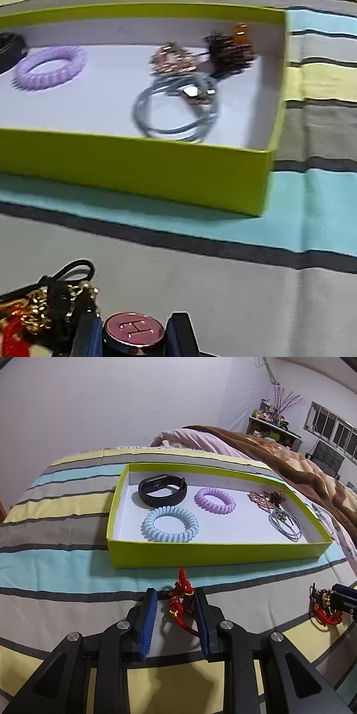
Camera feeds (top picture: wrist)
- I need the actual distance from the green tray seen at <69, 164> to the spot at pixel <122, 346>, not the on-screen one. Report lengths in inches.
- approximately 3.4 in
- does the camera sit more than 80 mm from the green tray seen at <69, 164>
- yes
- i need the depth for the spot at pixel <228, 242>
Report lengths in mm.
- approximately 149 mm
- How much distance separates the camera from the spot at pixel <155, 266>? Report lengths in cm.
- approximately 14.4 cm
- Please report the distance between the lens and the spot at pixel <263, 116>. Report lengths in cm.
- approximately 20.2 cm
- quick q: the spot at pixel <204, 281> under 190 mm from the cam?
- yes
